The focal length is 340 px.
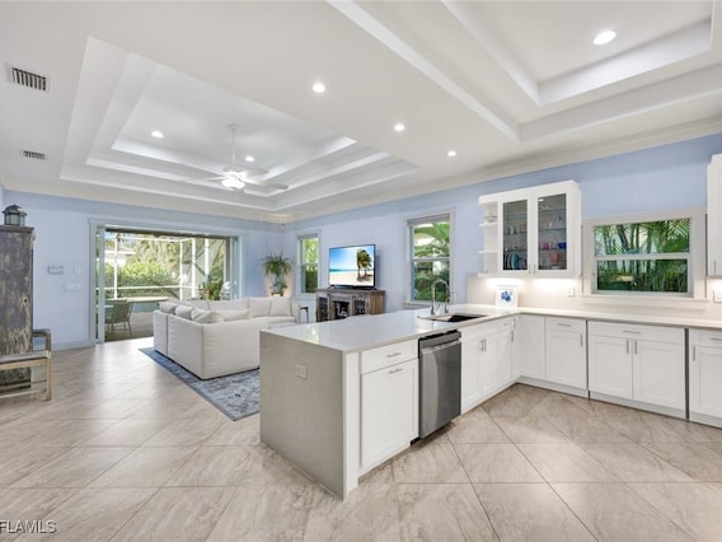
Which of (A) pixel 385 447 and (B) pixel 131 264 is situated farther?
(B) pixel 131 264

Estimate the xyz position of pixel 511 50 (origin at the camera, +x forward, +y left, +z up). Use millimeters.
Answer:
(2791, -1246, 1818)

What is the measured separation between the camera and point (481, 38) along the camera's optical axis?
2.51 meters

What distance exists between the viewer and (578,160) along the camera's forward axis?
13.2 feet

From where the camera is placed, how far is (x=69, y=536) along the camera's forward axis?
70.9 inches

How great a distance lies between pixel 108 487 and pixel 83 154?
457 centimetres

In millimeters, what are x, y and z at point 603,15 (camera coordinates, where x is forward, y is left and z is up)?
(2397, -1737, 1825)

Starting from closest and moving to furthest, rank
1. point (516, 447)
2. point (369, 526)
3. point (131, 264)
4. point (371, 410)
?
1. point (369, 526)
2. point (371, 410)
3. point (516, 447)
4. point (131, 264)

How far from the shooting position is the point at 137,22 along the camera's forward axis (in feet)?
6.87

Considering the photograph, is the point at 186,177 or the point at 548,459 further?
the point at 186,177

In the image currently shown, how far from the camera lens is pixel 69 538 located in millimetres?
1782

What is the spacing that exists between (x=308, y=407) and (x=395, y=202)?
4681 mm

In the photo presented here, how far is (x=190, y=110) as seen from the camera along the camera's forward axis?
4099 mm

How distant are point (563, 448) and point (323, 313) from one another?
5.23 metres

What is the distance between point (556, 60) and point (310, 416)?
3493 millimetres

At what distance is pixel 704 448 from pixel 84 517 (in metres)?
4.14

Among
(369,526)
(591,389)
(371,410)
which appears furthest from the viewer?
(591,389)

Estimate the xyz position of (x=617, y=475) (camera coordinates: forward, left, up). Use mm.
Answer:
(2204, -1692, -1345)

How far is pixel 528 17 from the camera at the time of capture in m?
2.42

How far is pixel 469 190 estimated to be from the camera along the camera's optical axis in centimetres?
518

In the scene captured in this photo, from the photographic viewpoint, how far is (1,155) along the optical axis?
14.8 feet

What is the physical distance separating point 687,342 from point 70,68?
17.8 ft

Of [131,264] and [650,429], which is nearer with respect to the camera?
[650,429]
